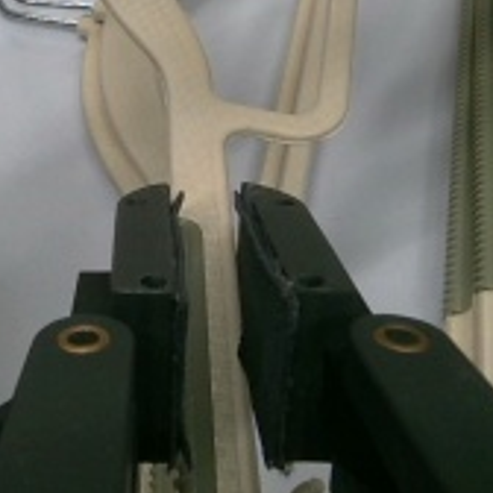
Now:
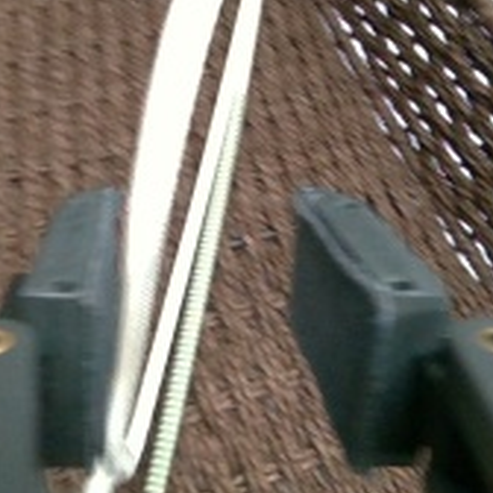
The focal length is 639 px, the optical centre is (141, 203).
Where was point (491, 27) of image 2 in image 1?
out of view
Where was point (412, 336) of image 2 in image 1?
on the gripper
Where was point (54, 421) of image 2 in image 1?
on the gripper
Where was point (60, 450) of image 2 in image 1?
on the gripper
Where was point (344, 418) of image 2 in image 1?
on the gripper
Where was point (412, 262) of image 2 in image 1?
on the gripper
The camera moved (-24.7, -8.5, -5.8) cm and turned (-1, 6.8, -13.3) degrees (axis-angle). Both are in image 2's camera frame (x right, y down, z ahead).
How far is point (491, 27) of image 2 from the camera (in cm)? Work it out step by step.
Match in image 1: out of view, so can't triangulate
Depth by eye ≈ 21.8 cm
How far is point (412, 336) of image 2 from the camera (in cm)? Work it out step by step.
Match in image 1: it moves with the camera, so can't triangulate
Depth by eye ≈ 7.3 cm
